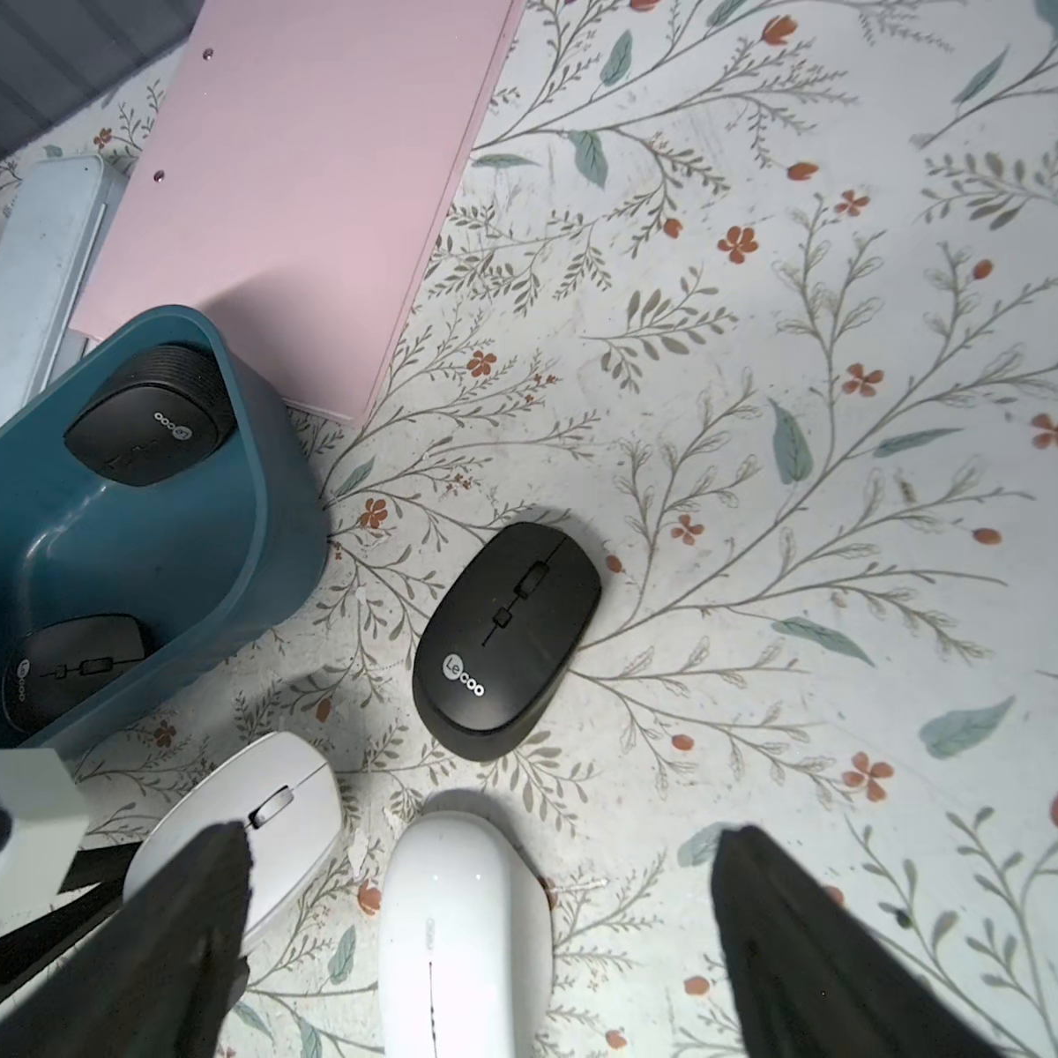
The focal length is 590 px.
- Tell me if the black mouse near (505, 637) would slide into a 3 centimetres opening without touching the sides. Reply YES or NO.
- NO.
